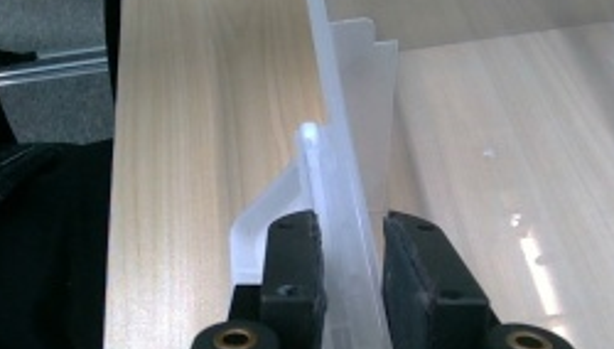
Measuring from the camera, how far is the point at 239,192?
0.788 feet

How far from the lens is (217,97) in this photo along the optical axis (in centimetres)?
27.6

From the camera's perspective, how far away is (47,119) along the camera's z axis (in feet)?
3.886

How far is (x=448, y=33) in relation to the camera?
284 mm

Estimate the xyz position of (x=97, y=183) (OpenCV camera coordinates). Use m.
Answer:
(-0.129, 0.005, 0.324)

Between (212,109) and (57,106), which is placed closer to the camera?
(212,109)

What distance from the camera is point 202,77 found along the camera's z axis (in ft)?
0.936

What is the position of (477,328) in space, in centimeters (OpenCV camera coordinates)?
(2.4, 2.1, 7.3)

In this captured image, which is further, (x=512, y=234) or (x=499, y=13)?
(x=499, y=13)

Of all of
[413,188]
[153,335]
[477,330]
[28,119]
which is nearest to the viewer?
[477,330]

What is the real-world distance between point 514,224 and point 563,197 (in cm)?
2.6

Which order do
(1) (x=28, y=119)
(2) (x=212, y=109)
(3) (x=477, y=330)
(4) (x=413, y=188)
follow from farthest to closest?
(1) (x=28, y=119)
(2) (x=212, y=109)
(4) (x=413, y=188)
(3) (x=477, y=330)

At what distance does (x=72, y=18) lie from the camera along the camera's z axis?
4.568 feet

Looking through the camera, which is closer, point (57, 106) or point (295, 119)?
point (295, 119)

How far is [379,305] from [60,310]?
247mm

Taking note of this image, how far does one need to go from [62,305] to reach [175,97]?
0.130 m

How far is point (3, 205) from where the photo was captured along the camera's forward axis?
31.0cm

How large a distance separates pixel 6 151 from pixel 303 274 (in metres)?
0.312

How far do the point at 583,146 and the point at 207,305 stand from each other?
0.588ft

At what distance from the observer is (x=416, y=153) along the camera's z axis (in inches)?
9.77

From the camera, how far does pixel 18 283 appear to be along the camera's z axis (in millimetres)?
287

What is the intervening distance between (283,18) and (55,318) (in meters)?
0.208

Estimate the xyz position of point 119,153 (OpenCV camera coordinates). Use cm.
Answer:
(-9.1, -1.0, 25.7)
